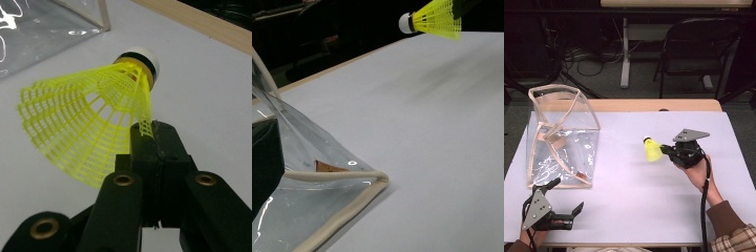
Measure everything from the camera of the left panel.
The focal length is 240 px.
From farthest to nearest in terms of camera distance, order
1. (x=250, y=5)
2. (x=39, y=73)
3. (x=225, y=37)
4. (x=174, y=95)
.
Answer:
(x=250, y=5) > (x=225, y=37) > (x=39, y=73) > (x=174, y=95)

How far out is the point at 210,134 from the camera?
23.1 centimetres

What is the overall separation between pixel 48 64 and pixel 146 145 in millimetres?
246

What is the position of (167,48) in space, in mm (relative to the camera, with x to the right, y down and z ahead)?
(54, -101, 319)

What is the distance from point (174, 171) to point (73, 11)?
0.372 metres

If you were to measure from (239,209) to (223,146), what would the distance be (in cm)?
17.3

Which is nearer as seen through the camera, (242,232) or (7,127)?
(242,232)

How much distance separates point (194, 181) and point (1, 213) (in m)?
0.168

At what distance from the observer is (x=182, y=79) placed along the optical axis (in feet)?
0.923

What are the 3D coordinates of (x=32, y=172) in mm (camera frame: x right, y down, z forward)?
(-79, 39, 206)

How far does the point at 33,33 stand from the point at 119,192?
0.335 meters

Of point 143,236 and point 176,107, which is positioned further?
point 176,107

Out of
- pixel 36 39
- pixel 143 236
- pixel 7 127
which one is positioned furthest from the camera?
pixel 36 39

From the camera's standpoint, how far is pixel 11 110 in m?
0.251

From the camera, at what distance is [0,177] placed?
0.203m

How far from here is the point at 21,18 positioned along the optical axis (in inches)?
14.39

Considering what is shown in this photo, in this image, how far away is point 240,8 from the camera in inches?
67.67

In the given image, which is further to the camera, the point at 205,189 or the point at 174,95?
the point at 174,95

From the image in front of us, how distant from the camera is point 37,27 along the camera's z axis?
13.80 inches

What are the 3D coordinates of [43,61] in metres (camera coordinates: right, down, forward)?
(-0.102, -0.080, 0.302)

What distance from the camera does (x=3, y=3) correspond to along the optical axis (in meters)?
0.394

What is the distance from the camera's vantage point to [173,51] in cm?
31.6
